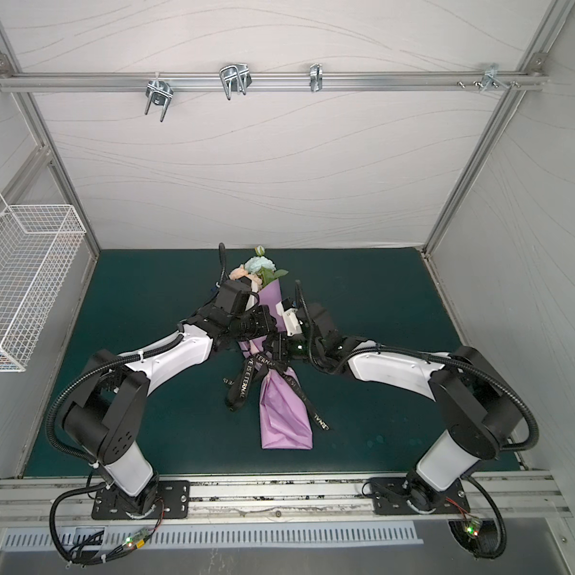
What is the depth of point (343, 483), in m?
0.788
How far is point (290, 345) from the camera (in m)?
0.800
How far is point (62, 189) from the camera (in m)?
1.037
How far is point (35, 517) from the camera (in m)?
0.731
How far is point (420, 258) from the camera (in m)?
1.237
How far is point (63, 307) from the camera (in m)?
1.078
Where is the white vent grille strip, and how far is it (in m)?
(17, 537), 0.709 m
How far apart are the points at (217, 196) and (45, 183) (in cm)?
48.6
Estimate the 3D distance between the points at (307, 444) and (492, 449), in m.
0.423
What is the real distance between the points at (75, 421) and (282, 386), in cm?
51.9
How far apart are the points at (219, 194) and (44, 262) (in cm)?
57.3
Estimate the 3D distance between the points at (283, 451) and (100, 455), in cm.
47.9
